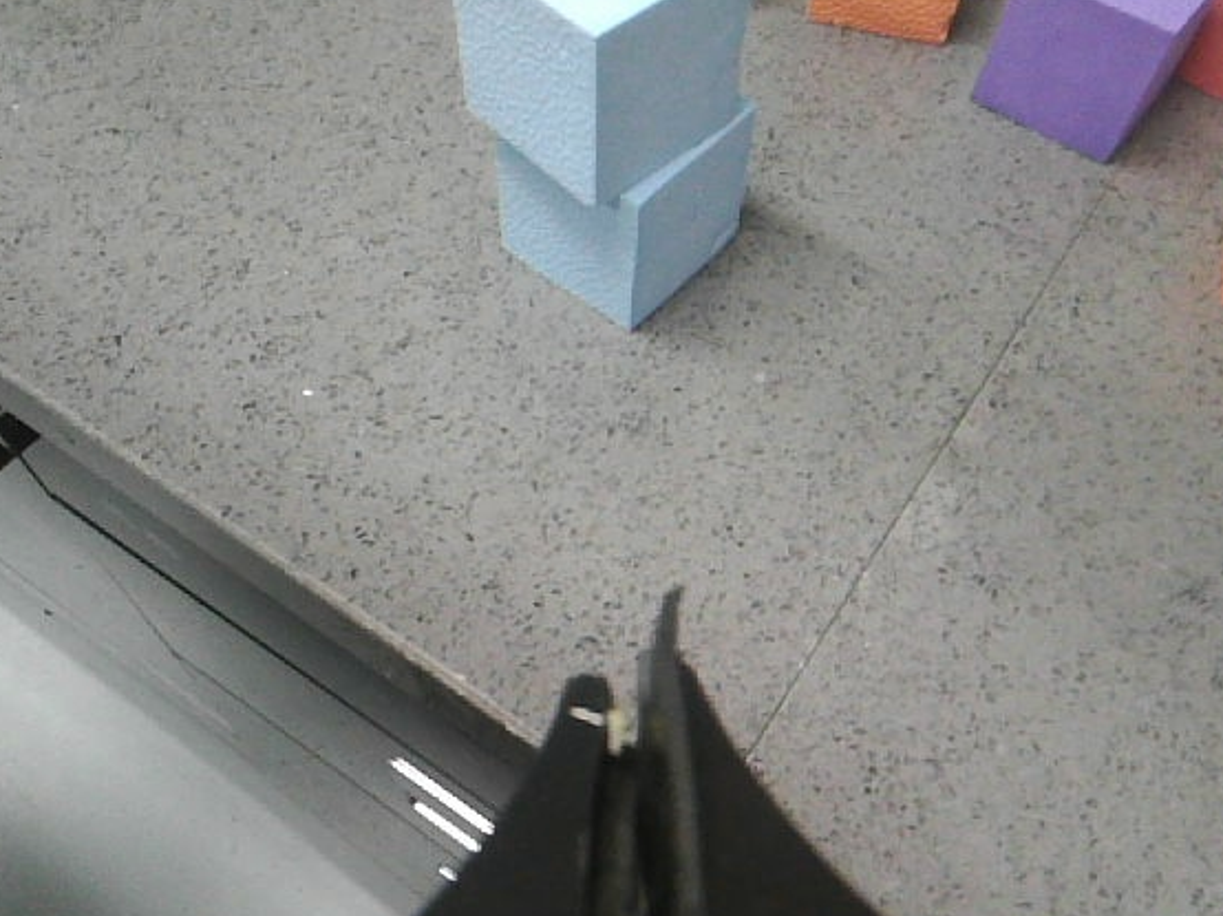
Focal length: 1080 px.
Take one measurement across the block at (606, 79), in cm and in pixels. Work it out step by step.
Physical size ≈ 8.1 cm
Endpoints: (464, 79), (738, 79)
Size in pixels = 738 - 464 = 274 px
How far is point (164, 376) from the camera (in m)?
0.351
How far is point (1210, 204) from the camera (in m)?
0.414
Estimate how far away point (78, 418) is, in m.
0.340
